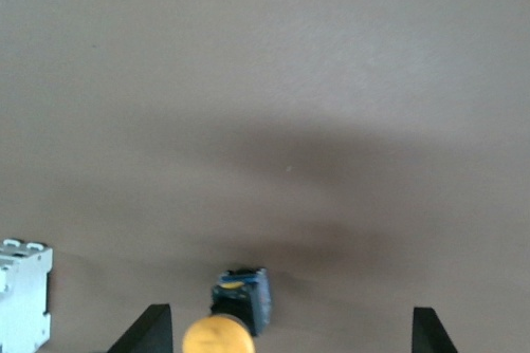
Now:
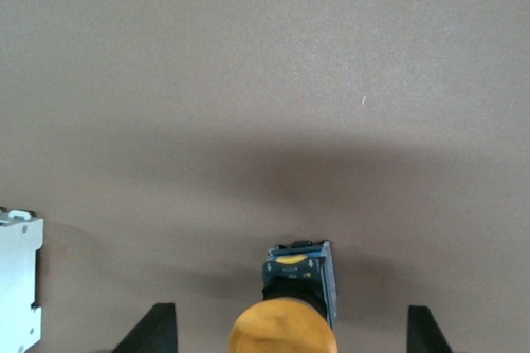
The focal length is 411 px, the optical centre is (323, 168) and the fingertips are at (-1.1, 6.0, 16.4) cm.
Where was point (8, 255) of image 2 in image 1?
[28, 278]
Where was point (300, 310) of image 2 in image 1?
[228, 324]
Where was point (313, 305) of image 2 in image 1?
[242, 320]
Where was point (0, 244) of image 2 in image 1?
[23, 271]
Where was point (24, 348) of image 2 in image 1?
[38, 344]
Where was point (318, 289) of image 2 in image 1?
[249, 306]
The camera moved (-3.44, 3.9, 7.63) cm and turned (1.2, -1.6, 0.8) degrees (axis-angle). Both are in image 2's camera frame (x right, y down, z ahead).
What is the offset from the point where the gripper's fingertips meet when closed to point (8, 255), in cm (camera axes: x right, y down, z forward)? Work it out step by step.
Same point in image 1: (28, 278)
Lens distortion: small
Corrected for the turn = (28, 278) rotated by (-1.2, 1.6, -0.8) degrees = (45, 289)
Parallax in x = 45 − 8 = 37 px
Pixels from centre = 45 − 323 = -278 px
Depth = (focal length × move right − pixels from centre × move ahead) ÷ parallax = (411 × (-3.44) − (-278) × 7.63) ÷ 37 = (-1413.84 − (-2121.14)) ÷ 37 = 707.3 ÷ 37 = 19.1 cm
Right of the camera ≈ -14.8 cm
Down from the camera ≈ 4.1 cm
Offset = (right, down, depth) − fingertips = (-14.8, 4.1, 19.1) − (-1.1, 6.0, 16.4) = (-13.7, -1.9, 2.7) cm
Would the fingertips close on that exact spot? no
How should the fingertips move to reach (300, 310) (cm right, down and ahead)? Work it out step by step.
Same point in image 1: (228, 324)
Lens distortion: small
Corrected for the turn = (228, 324) rotated by (-1.2, 1.6, -0.8) degrees = (242, 334)
Parallax in x = 242 − 300 = -58 px
Pixels from centre = 242 − 323 = -81 px
Depth = (focal length × move right − pixels from centre × move ahead) ÷ parallax = (411 × (-3.44) − (-81) × 7.63) ÷ (-58) = (-1413.84 − (-618.03)) ÷ (-58) = -795.81 ÷ (-58) = 13.7 cm
Right of the camera = (x − centre x) × depth ÷ focal length = (300 − 323) × 13.7 ÷ 411 = -0.8 cm
Down from the camera = (y − centre y) × depth ÷ focal length = (310 − 168) × 13.7 ÷ 411 = 4.7 cm
Offset = (right, down, depth) − fingertips = (-0.8, 4.7, 13.7) − (-1.1, 6.0, 16.4) = (0.3, -1.3, -2.7) cm
Would the fingertips close on that exact spot? maybe
